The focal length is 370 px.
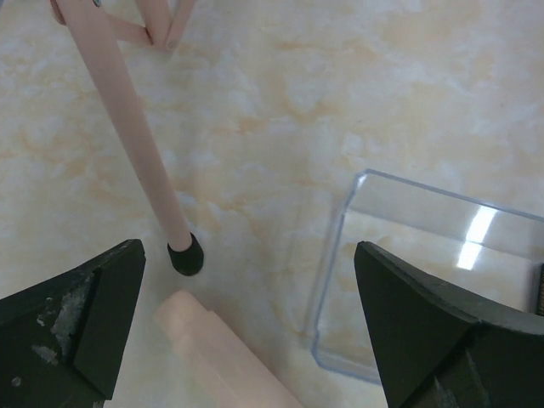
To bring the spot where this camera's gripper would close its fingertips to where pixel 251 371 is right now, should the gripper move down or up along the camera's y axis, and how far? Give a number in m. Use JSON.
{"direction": "down", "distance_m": 0.071}

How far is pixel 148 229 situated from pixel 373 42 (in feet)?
0.69

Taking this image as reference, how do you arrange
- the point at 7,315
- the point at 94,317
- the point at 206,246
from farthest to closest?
the point at 206,246, the point at 94,317, the point at 7,315

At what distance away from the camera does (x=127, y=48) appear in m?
0.28

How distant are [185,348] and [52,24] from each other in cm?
27.8

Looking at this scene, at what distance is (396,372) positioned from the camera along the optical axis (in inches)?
4.33

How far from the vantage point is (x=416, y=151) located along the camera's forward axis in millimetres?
250

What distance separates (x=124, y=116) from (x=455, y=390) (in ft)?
0.45

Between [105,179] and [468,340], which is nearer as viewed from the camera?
[468,340]

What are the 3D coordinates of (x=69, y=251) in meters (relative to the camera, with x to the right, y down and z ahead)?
(-0.134, 0.031, 0.233)

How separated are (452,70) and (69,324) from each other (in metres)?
0.28

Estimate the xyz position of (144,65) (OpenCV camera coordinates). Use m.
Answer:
(-0.096, -0.105, 0.271)

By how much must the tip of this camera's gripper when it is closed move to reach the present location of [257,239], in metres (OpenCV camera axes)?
(0.001, 0.003, 0.085)

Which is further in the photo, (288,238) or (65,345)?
(288,238)

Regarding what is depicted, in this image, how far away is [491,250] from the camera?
233 mm

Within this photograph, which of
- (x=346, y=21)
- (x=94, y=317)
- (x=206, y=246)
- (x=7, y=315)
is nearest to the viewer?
(x=7, y=315)

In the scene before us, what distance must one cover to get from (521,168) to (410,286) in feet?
0.65

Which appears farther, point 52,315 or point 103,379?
point 103,379

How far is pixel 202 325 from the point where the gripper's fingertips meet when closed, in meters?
0.08

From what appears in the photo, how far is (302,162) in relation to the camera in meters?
0.25

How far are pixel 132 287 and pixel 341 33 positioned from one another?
240 millimetres

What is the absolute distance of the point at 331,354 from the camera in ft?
0.71

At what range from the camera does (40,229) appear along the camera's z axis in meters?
0.24

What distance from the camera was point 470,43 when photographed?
27.6 cm

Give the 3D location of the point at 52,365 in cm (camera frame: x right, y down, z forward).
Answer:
(-5.0, 3.7, 7.9)

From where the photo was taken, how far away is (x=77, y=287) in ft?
0.30

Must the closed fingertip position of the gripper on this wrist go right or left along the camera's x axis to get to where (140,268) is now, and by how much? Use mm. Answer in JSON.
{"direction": "left", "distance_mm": 42}
